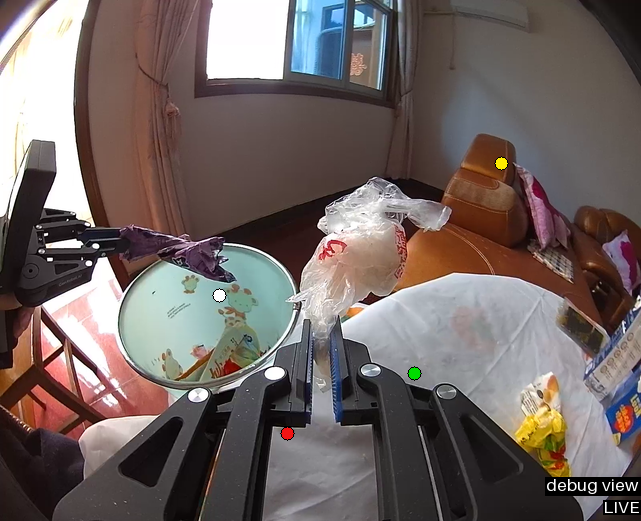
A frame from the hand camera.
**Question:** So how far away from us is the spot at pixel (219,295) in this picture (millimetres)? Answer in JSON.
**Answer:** {"estimate_mm": 379}

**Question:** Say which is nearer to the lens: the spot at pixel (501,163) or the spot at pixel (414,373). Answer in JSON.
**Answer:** {"estimate": "spot at pixel (414,373)"}

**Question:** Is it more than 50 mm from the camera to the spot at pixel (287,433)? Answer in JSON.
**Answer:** {"estimate": true}

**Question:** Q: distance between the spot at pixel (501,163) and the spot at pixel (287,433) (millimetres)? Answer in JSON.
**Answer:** {"estimate_mm": 1440}

